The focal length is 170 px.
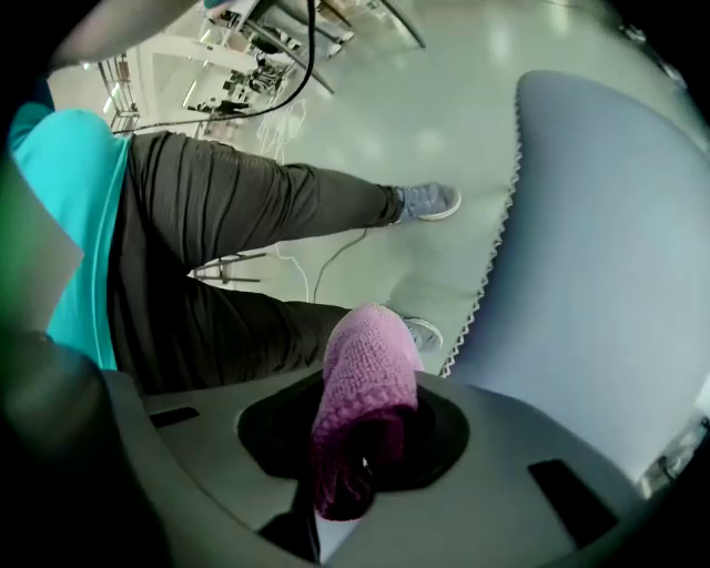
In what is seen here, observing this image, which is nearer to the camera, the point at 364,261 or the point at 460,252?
the point at 460,252

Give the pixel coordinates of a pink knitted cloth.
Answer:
[372, 377]

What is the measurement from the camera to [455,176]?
451 mm

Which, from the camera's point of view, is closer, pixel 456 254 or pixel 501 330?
pixel 501 330

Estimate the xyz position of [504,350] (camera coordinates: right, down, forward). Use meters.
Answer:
(0.119, 0.056, 0.105)

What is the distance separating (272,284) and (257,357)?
1111mm

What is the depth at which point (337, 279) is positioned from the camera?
80.3cm

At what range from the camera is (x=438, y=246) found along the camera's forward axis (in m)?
0.52

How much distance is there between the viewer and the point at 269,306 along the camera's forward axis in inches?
10.98

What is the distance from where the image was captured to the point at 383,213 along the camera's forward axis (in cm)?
44.2

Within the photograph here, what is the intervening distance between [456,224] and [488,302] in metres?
0.46

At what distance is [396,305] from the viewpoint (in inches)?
24.57

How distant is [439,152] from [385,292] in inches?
22.00

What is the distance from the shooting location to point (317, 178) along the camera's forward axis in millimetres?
273

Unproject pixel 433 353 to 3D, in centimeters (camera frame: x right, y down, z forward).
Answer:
(26.7, 25.5, 54.2)

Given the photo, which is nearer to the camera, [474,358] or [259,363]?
[474,358]

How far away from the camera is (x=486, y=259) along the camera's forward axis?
434mm

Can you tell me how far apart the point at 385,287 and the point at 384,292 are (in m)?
0.02
